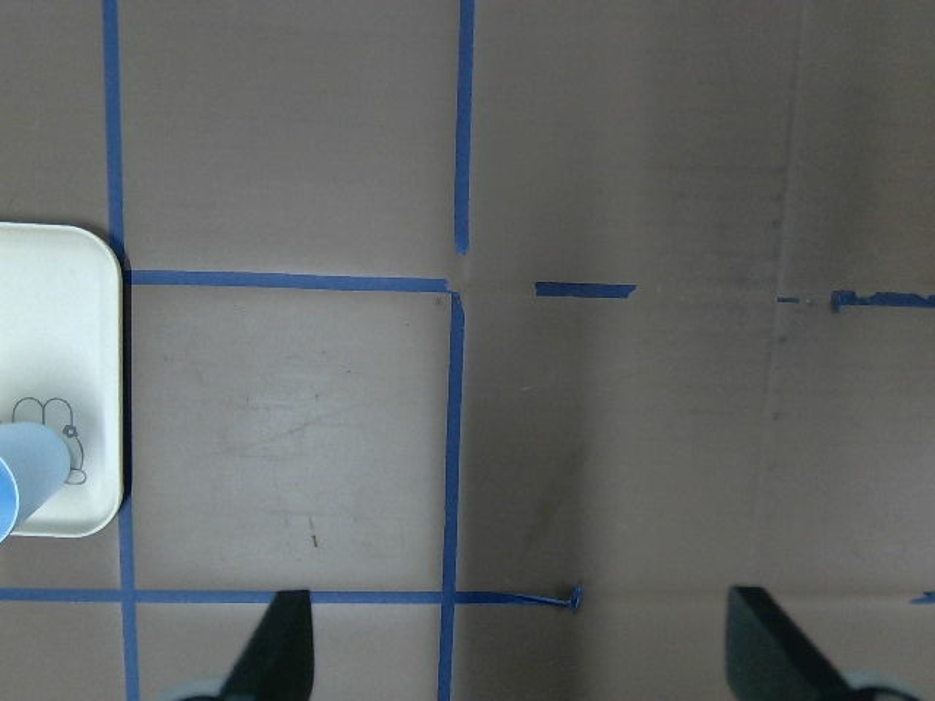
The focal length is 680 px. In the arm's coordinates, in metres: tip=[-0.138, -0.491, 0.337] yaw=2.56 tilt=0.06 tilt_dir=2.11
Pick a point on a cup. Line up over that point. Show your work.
Cup: at (34, 451)
Spot straight below the gripper: (464, 371)
Gap right in the picture ≈ -0.284 m
Gap up in the picture ≈ -0.040 m
Picture right, in the arm's axes = (cos(yaw), sin(yaw)) = (cos(2.56), sin(2.56)) = (-0.836, 0.549)
Picture up, in the arm's axes = (-sin(yaw), cos(yaw)) = (-0.549, -0.836)
Move = gap right × picture right + gap up × picture up = -0.284 × (-0.836, 0.549) + (-0.040) × (-0.549, -0.836) = (0.259, -0.122) m
Goal = tip + move = (-0.138, -0.491) + (0.259, -0.122) = (0.121, -0.613) m
Length of the move = √(0.259² + (-0.122)²) = 0.286 m
Lined up before the move (within 0.02 m)? 0.286 ≥ 0.02, so no
